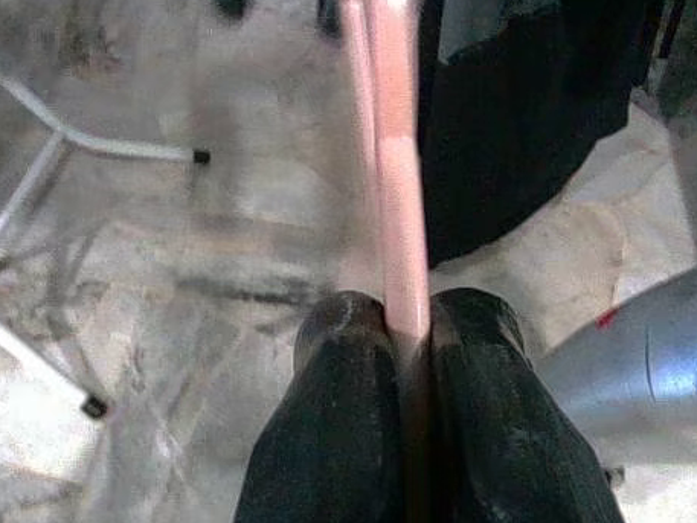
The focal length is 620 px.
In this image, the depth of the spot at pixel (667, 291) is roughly 31.4 centimeters.
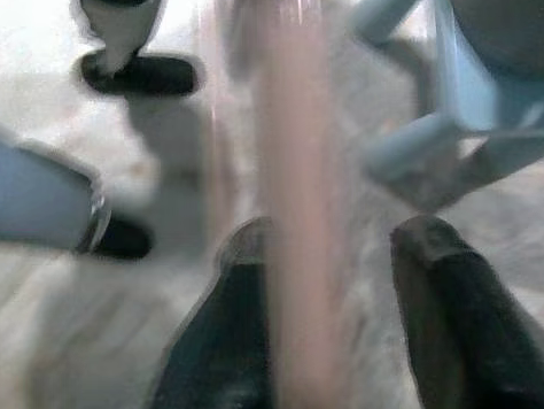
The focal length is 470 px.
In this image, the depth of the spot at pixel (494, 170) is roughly 86.4 centimeters.
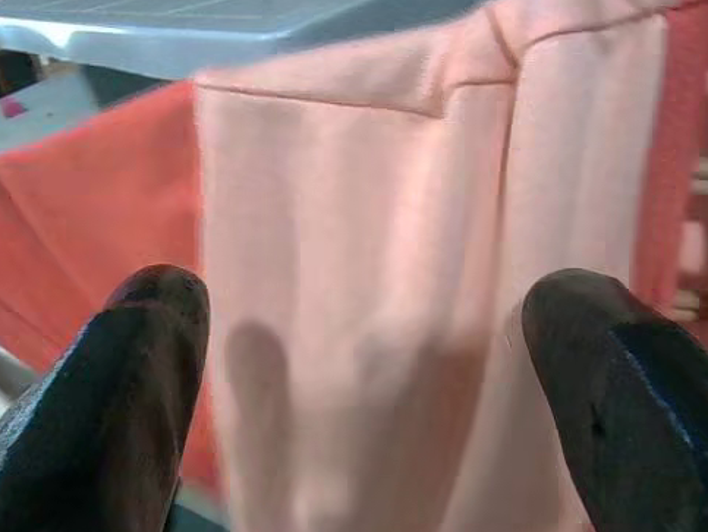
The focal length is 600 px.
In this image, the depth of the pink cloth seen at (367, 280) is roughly 13.3 centimeters.
